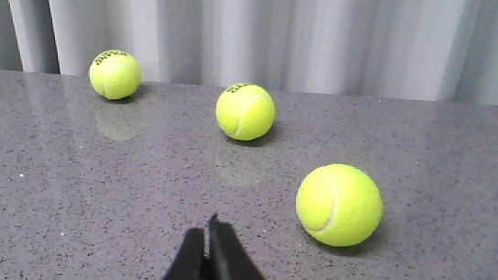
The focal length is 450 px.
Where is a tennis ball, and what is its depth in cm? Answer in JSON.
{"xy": [339, 206], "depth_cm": 34.2}
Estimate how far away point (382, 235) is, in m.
0.384
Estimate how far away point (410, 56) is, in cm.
61.3
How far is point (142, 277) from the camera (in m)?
0.343
